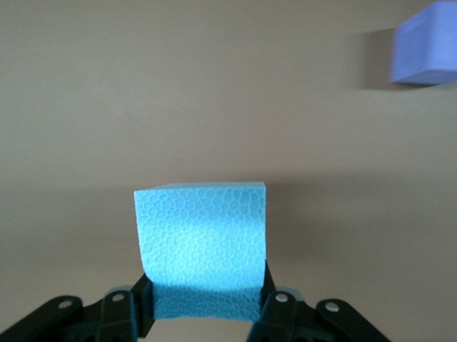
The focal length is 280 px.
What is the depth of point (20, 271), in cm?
33.3
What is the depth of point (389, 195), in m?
0.331
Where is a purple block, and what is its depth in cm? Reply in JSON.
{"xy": [425, 38], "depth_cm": 25.8}
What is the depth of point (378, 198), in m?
0.331
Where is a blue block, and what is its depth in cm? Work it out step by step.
Position in the image: (202, 229)
Edge pixels: (140, 253), (265, 251)
Size in the image = √((265 − 140)² + (253 − 251)²) = 125 px
Real size ≈ 5.7 cm
Depth = focal length × real size ÷ size in the image = 280 × 5.7 ÷ 125 = 12.8 cm
